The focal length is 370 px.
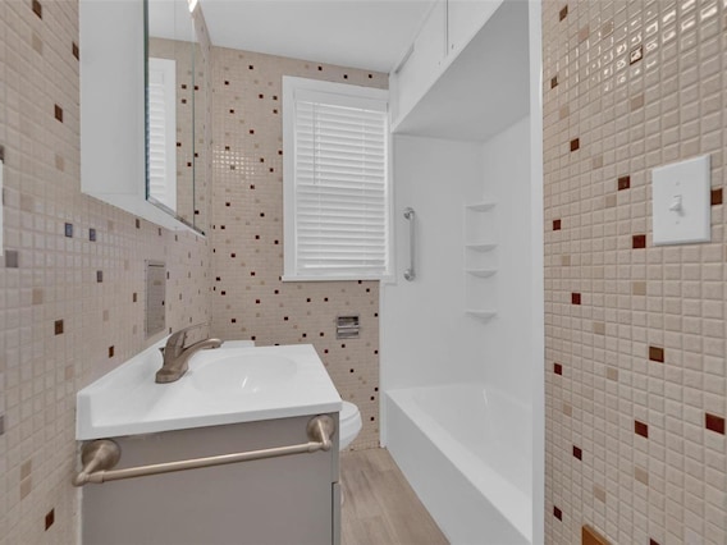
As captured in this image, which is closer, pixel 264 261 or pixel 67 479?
pixel 67 479

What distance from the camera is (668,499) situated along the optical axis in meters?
0.62

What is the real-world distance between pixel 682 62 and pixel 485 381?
2.24 m

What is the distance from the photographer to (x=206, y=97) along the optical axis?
2.03 m

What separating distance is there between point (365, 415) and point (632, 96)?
7.21 feet

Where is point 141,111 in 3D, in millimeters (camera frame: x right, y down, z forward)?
(-472, -341, 799)

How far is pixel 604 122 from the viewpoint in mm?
742

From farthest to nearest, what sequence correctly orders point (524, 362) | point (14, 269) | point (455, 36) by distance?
point (524, 362)
point (455, 36)
point (14, 269)

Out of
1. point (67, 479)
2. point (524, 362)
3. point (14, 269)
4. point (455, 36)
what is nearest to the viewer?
point (14, 269)

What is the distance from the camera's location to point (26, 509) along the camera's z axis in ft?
1.95

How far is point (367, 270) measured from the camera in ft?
8.03

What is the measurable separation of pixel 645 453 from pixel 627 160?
0.54m

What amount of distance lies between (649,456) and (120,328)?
1.18 m

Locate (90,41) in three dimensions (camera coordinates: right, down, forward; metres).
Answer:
(-0.56, -0.48, 0.78)

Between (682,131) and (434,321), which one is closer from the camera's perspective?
(682,131)

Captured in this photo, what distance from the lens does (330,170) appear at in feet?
7.89

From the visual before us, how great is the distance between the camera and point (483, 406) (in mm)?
2429

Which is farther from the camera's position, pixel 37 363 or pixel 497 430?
pixel 497 430

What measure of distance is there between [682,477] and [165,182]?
4.33ft

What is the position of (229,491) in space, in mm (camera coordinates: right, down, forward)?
(-289, 476, 812)

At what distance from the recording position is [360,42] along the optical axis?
216 cm

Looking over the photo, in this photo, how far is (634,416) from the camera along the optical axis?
0.68 metres

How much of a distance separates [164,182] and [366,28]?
5.16 ft
